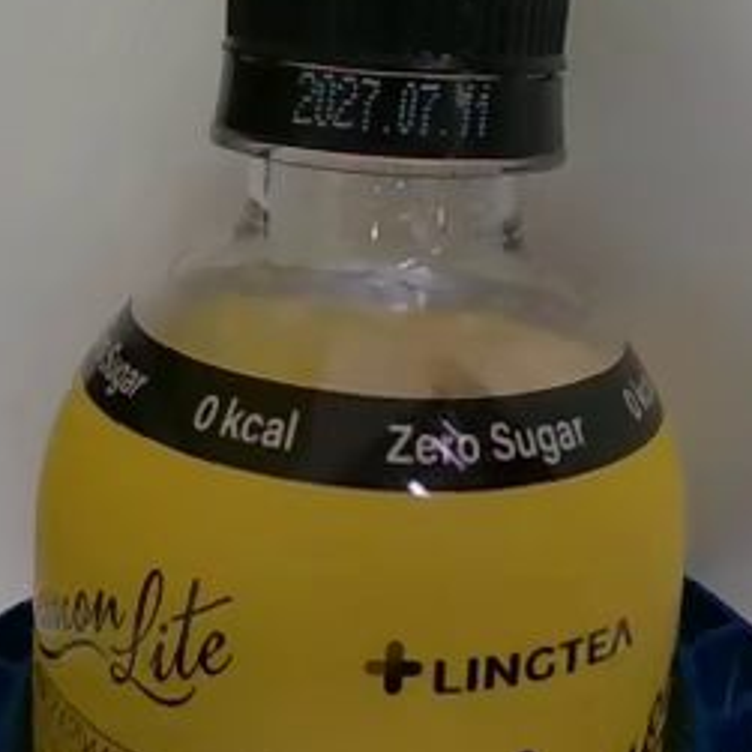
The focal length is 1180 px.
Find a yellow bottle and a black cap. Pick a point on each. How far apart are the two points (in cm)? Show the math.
Yellow bottle: at (358, 609), depth ~ 10.3 cm
Black cap: at (376, 22), depth ~ 10.9 cm
Offset across the image ~ 5.3 cm
Depth offset = 10.9 - 10.3 = 0.6 cm
Straight-line distance = sqrt(offset across the image**2 + depth offset**2) = sqrt(5.3**2 + 0.6**2) = 5.3 cm
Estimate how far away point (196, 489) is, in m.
0.107
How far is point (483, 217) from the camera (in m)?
0.117
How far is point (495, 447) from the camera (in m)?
0.107
